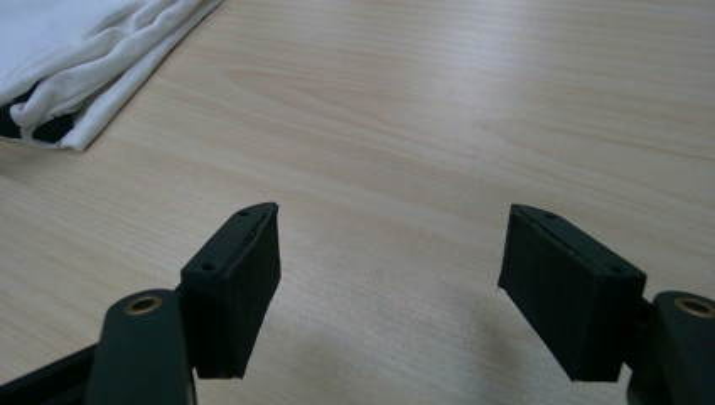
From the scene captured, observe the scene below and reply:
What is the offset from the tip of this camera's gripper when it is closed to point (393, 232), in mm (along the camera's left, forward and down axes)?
(-5, 28, 5)

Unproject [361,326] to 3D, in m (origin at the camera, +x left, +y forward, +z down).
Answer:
(-0.002, 0.121, 0.041)

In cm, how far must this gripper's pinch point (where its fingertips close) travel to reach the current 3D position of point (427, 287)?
3.1

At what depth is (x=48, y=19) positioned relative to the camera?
22.9 cm

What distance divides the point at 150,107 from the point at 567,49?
0.748ft

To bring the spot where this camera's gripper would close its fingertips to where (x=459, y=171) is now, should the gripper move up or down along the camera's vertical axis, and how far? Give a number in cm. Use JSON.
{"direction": "up", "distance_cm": 2.0}

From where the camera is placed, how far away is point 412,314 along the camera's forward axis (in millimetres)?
121

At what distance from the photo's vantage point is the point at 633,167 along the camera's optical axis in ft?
0.48

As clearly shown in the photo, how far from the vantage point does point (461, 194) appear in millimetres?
147

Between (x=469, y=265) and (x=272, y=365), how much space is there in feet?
0.24

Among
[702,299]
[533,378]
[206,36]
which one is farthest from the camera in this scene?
[206,36]

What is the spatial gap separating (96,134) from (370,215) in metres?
0.15

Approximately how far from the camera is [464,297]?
0.404ft

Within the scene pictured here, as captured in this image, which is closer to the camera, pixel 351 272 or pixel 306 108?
pixel 351 272

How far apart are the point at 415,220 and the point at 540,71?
11.1 cm

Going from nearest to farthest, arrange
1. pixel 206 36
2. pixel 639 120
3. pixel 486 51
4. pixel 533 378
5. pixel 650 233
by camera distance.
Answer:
pixel 533 378 → pixel 650 233 → pixel 639 120 → pixel 486 51 → pixel 206 36

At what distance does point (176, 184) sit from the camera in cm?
16.5

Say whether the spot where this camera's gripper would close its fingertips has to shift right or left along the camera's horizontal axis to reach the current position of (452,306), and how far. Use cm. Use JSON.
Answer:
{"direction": "right", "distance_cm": 2.3}

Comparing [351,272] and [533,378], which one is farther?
[351,272]

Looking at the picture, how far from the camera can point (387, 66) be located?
200 mm

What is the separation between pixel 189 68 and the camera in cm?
22.1

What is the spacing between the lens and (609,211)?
136mm

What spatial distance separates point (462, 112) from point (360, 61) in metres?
0.07

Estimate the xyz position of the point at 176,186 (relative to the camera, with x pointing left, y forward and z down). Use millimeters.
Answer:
(81, 164, -7)

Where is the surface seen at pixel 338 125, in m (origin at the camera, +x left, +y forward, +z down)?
(0.009, 0.177, -0.037)

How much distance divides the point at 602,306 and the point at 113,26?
27.3 centimetres

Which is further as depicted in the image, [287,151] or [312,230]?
[287,151]
